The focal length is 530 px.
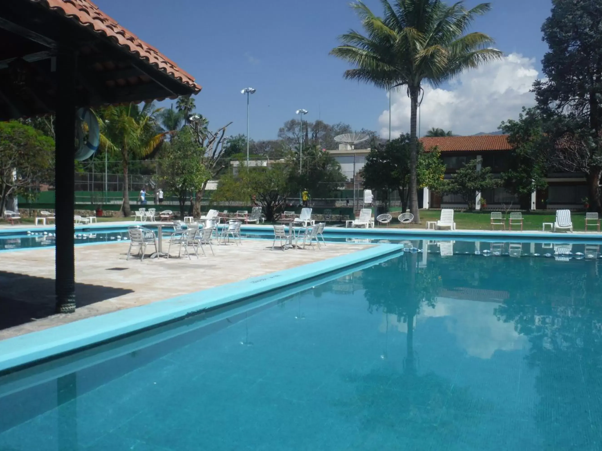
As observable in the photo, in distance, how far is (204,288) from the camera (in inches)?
348

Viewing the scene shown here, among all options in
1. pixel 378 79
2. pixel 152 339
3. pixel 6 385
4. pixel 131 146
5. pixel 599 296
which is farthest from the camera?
pixel 131 146

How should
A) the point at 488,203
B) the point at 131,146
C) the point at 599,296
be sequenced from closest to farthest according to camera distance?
1. the point at 599,296
2. the point at 131,146
3. the point at 488,203

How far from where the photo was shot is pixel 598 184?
32.9 meters

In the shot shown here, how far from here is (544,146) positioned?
109 feet

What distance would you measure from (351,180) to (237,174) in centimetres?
1071

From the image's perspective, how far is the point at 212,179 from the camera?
1341 inches

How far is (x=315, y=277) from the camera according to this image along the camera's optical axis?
11.1m

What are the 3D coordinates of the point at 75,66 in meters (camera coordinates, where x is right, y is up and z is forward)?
(-2.78, 1.96, 6.52)

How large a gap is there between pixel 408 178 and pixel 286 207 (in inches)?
273

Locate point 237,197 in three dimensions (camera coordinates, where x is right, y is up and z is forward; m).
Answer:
(-3.29, 1.44, 27.35)

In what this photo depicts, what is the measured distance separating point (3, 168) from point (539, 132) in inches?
1269

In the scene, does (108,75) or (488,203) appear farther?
(488,203)

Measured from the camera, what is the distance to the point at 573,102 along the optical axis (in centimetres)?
3344

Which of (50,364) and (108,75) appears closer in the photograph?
(50,364)

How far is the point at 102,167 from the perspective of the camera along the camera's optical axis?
5033 cm

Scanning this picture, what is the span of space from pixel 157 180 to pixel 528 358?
2679 centimetres

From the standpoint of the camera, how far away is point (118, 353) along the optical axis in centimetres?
594

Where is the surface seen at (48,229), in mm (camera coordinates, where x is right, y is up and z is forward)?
(-10669, -157, 22280)

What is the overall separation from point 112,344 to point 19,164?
22.4 meters

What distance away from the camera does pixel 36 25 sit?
18.7 ft

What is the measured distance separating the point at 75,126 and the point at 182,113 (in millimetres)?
47289

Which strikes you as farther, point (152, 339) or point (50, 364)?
point (152, 339)
